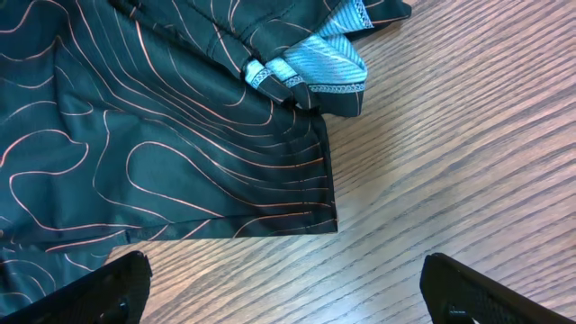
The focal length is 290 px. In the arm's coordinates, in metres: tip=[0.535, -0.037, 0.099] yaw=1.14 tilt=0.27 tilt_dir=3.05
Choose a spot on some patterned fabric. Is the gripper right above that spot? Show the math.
Patterned fabric: pixel (155, 153)
Going straight down, the gripper lands at: (299, 187)
Offset right in the image: about -0.099 m
Offset up in the image: about 0.022 m
Image right, in the arm's axes = (cos(yaw), sin(yaw)) = (cos(1.14), sin(1.14)) = (0.418, 0.909)
Image up, in the arm's axes = (-sin(yaw), cos(yaw)) = (-0.909, 0.418)
Move = offset right * image right + offset up * image up = -0.099 * (0.418, 0.909) + 0.022 * (-0.909, 0.418) = (-0.061, -0.081) m
New position = tip + move = (0.535, -0.037) + (-0.061, -0.081) = (0.474, -0.118) m
Length of the move = sqrt((-0.061)^2 + (-0.081)^2) = 0.101 m
Lined up (within 0.02 m)? 0.101 >= 0.02, so no
